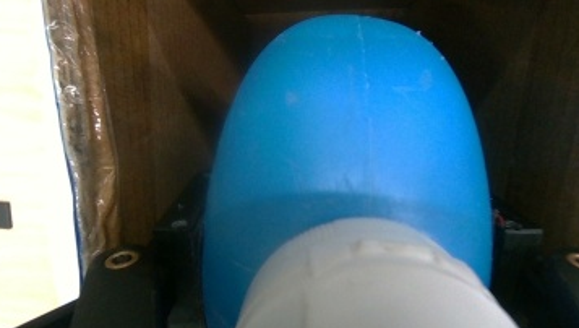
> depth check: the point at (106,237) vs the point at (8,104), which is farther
the point at (8,104)
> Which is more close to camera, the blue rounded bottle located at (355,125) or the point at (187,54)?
the blue rounded bottle located at (355,125)
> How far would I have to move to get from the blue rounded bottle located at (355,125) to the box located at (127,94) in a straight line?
4.9 cm
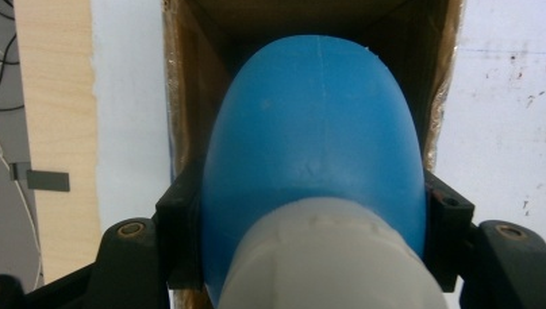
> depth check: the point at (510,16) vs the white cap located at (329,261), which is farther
the point at (510,16)
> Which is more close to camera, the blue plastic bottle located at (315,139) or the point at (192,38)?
the blue plastic bottle located at (315,139)
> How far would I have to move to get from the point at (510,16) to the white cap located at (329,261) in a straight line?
30.8 cm
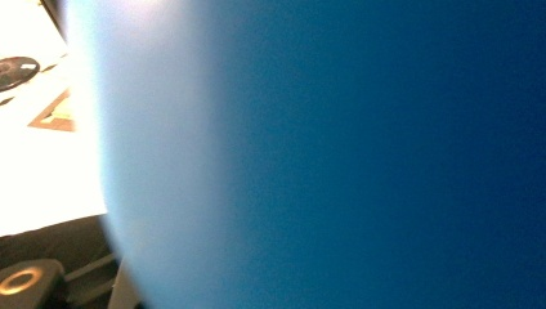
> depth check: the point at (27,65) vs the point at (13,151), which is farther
the point at (27,65)
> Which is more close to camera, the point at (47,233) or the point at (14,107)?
the point at (47,233)
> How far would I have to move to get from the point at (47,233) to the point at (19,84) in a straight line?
223.3 cm
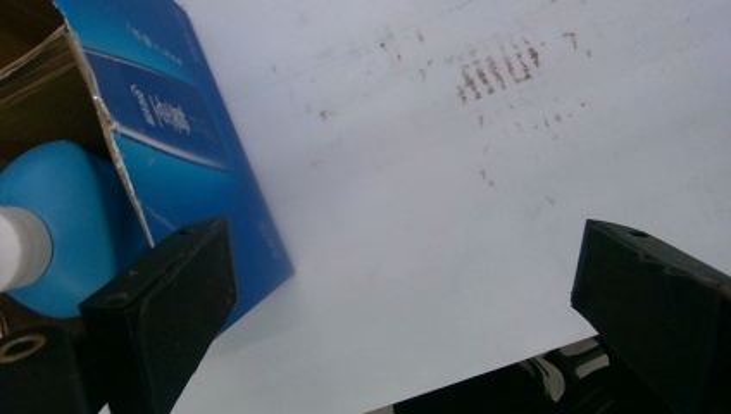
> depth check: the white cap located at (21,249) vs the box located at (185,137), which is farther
the box
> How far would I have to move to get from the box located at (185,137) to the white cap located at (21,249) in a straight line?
10.6 cm
